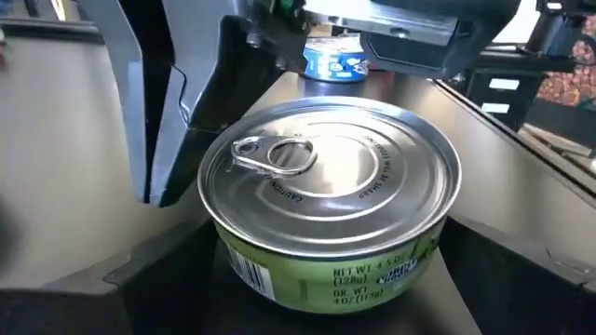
Question: Could you tell me the side and height adjustment to line the gripper up with the green-labelled tuna can at (326, 186)?
Answer: left: 2 millimeters and up: 19 millimeters

Question: What depth does the camera see the green-labelled tuna can at (326, 186) at?
Answer: 94 millimeters

